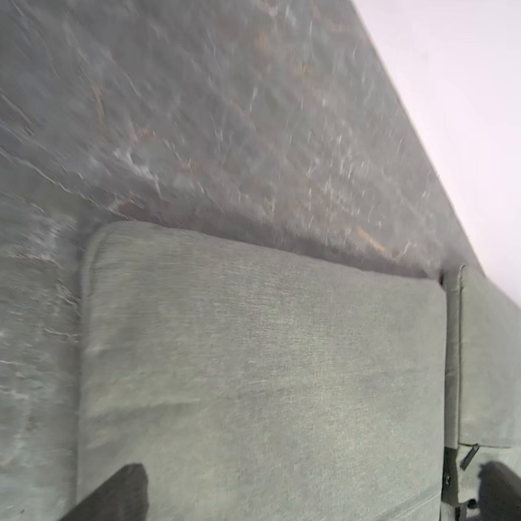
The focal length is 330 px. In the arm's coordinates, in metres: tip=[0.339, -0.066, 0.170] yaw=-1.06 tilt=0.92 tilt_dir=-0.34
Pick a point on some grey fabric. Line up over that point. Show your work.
Grey fabric: at (262, 363)
Spot straight below the gripper: (147, 405)
Gap right in the image: about 0.072 m
Gap up in the image: about 0.017 m
Image right, in the arm's axes = (cos(yaw), sin(yaw)) = (cos(-1.06), sin(-1.06)) = (0.489, -0.872)
Image up, in the arm's axes = (-sin(yaw), cos(yaw)) = (0.872, 0.489)
Move = gap right * image right + gap up * image up = 0.072 * (0.489, -0.872) + 0.017 * (0.872, 0.489) = (0.050, -0.054) m
Target = tip + move = (0.339, -0.066) + (0.050, -0.054) = (0.389, -0.120) m
Length of the move = sqrt(0.050^2 + (-0.054)^2) = 0.074 m
Already lined up (within 0.02 m)? 0.074 >= 0.02, so no
